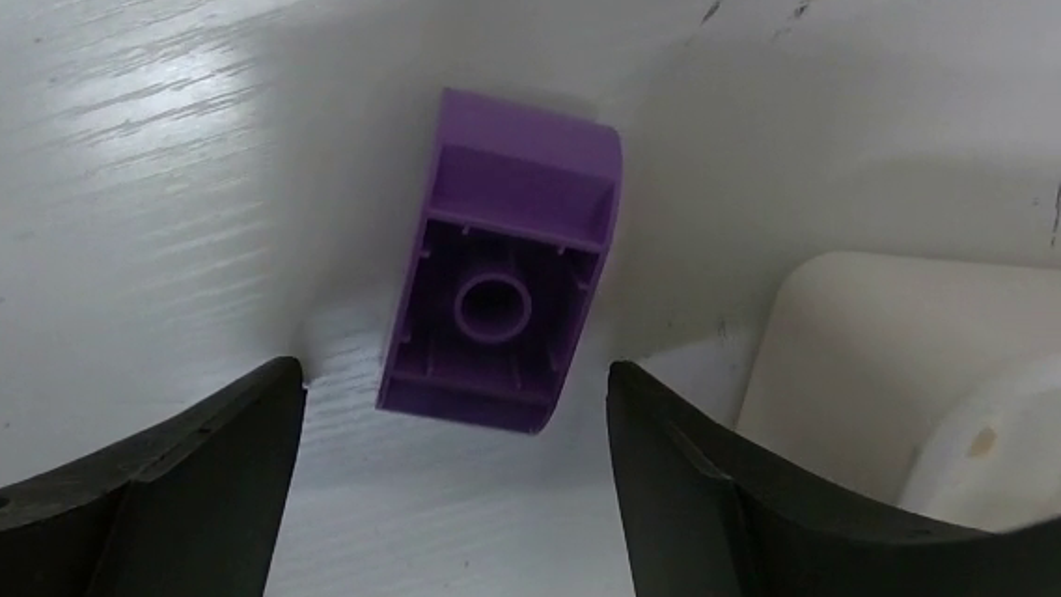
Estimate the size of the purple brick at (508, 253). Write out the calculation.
Physical size ≈ 5.8 cm
Endpoints: (472, 422), (539, 110)
Apparent size = √((539 − 472)² + (422 − 110)²) = 319 px
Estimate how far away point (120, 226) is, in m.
0.137
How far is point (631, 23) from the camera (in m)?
0.127
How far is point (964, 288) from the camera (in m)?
0.124
